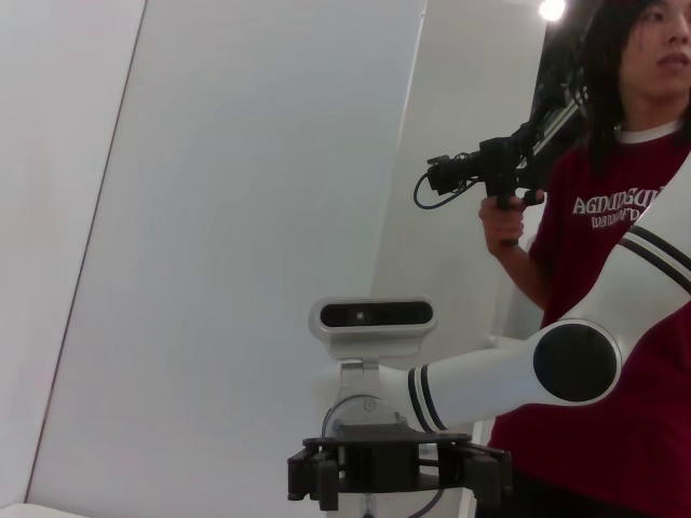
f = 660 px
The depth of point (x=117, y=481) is 857 millimeters.
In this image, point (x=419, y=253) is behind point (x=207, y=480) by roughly 1057 millimeters.
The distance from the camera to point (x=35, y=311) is 815 millimeters.
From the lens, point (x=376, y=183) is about 900 millimeters away.
